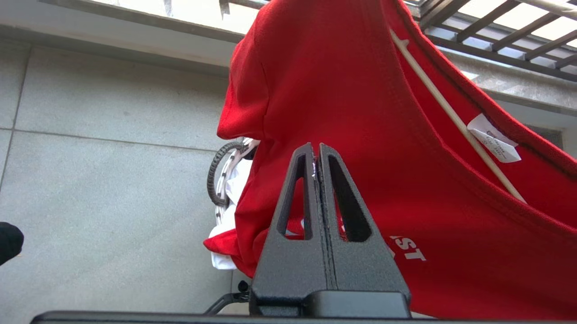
How far is it from point (202, 226) over to the floor tiles near (90, 135)? That's roughly 0.379 m.
What distance is the floor tiles near (90, 135) from the camera at? Approximately 0.768 m.
the depth at point (125, 141)? 0.788 m or so.
Distance of point (202, 226) from the lens? Around 0.831 m.
Distance of point (198, 119) from the lens? Point (198, 119) sits about 0.840 m away.
From this vantage point, how far off is point (103, 101)? The depth is 0.779 m.
Does point (40, 138) sit beyond the 0.5 m mark from the camera? yes
Point (212, 66) is how far from the camera? Looks like 0.802 m.
